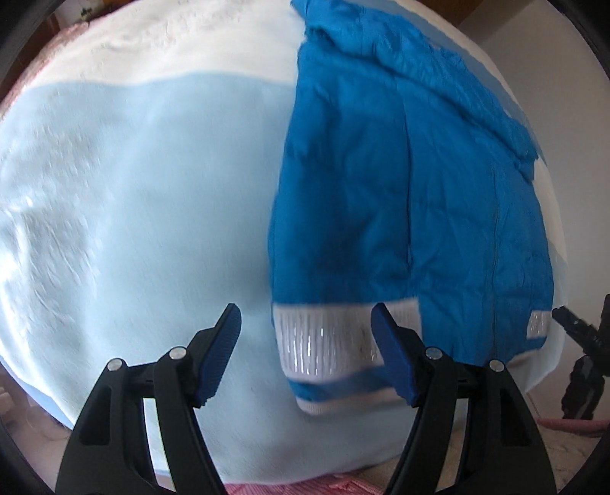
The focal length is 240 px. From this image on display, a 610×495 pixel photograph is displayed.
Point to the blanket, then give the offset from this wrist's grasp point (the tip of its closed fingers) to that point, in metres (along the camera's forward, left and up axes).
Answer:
(153, 190), offset (-0.004, 0.101, 0.074)

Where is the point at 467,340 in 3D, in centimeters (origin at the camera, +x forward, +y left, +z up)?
(15.7, -13.8, -7.7)

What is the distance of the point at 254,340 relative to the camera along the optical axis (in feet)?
0.42

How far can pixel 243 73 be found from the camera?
15.9 cm

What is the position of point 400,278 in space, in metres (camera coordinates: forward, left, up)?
(0.147, -0.062, -0.018)

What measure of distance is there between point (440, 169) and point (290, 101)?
139 millimetres

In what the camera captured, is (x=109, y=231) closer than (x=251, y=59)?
Yes

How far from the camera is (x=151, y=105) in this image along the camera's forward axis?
0.13m

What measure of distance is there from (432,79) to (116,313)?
0.36m

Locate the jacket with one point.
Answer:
[381,198]

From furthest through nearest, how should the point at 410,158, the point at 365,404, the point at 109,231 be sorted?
1. the point at 410,158
2. the point at 365,404
3. the point at 109,231

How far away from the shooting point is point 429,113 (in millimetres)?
180

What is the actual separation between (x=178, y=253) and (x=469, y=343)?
0.772 ft

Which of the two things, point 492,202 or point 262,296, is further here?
point 492,202

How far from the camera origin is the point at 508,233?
0.19 metres

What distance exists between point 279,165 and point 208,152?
0.05 metres

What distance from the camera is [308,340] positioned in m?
0.12

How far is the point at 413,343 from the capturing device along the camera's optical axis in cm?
7.8

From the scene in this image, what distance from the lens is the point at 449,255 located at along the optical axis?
0.16 meters
